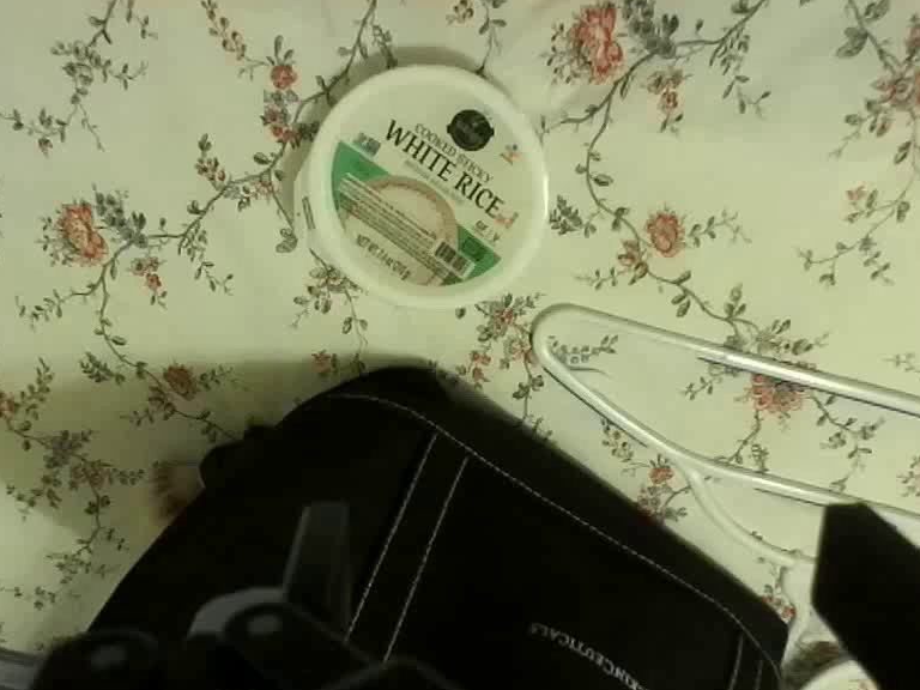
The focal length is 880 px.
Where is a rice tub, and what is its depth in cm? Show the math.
Pixel: (430, 188)
Endpoints: (329, 111), (528, 262)
Apparent size = √((528 - 329)² + (262 - 111)²) = 250 px
Real size ≈ 13.9 cm
Depth = focal length × real size / apparent size = 880 × 13.9 / 250 = 48.9 cm
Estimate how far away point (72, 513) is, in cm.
64.8
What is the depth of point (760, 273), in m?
0.510
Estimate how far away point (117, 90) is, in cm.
51.0
